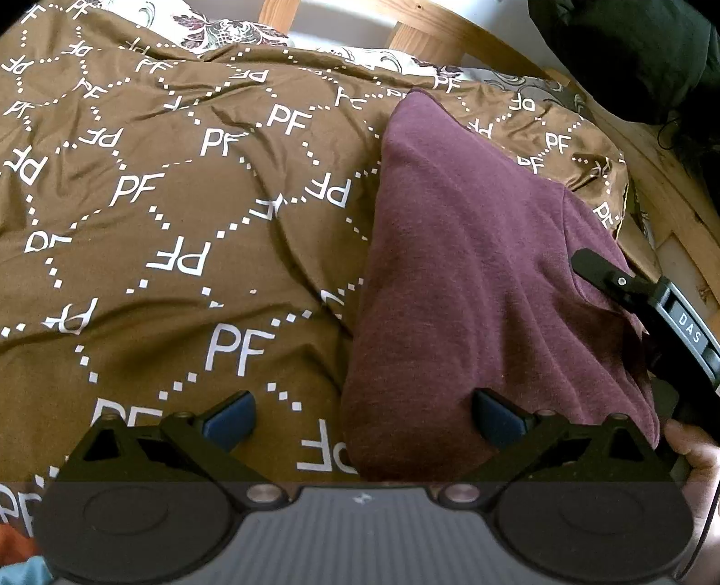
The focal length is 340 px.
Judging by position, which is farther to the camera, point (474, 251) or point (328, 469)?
point (474, 251)

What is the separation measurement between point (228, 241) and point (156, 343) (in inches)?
2.99

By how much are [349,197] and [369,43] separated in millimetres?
336

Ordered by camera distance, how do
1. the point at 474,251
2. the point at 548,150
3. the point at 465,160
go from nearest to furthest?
the point at 474,251
the point at 465,160
the point at 548,150

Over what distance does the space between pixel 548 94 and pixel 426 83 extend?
20.1 centimetres

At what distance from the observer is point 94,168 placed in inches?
6.56

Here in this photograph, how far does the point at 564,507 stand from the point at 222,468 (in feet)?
0.24

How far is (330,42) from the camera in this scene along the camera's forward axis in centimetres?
39.0

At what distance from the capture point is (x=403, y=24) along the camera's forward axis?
375 millimetres

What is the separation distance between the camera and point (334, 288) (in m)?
0.20

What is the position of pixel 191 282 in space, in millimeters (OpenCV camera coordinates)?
(-91, -7, 169)

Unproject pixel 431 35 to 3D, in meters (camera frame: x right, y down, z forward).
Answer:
(0.104, -0.387, 0.394)

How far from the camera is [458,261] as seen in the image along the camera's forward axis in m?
0.17

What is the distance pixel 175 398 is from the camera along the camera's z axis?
133 mm

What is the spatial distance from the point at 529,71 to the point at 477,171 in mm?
440

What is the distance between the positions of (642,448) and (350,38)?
536mm

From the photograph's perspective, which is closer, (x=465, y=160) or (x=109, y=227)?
(x=109, y=227)

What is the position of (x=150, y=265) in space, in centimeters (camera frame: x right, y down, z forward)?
(-11.6, -1.7, 16.3)

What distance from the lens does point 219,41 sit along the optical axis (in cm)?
28.8

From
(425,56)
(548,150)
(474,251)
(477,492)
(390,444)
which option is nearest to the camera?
(477,492)

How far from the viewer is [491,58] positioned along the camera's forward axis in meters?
0.43

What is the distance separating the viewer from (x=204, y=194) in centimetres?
20.0

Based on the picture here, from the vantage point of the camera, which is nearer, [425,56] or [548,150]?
[548,150]
